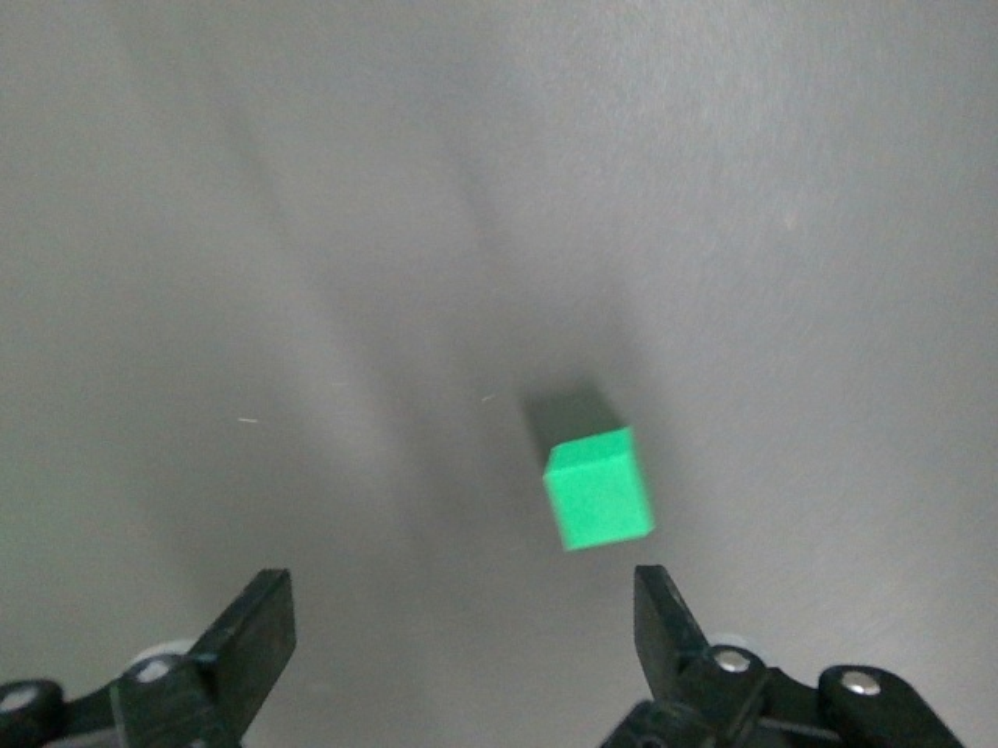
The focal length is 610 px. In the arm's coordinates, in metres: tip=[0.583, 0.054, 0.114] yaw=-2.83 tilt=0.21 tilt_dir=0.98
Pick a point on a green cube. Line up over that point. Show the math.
Green cube: pixel (596, 490)
Going straight down, the gripper lands at: (524, 460)
Offset right in the picture ~ 0.034 m
Offset up in the picture ~ 0.001 m
Picture right, in the arm's axes = (cos(yaw), sin(yaw)) = (cos(-2.83), sin(-2.83)) = (-0.952, -0.307)
Picture up, in the arm's axes = (-sin(yaw), cos(yaw)) = (0.307, -0.952)
Move = offset right * picture right + offset up * picture up = 0.034 * (-0.952, -0.307) + 0.001 * (0.307, -0.952) = (-0.032, -0.011) m
Goal = tip + move = (0.583, 0.054) + (-0.032, -0.011) = (0.551, 0.043) m
Length of the move = sqrt((-0.032)**2 + (-0.011)**2) = 0.034 m
Lined up already (within 0.02 m)? 0.034 >= 0.02, so no
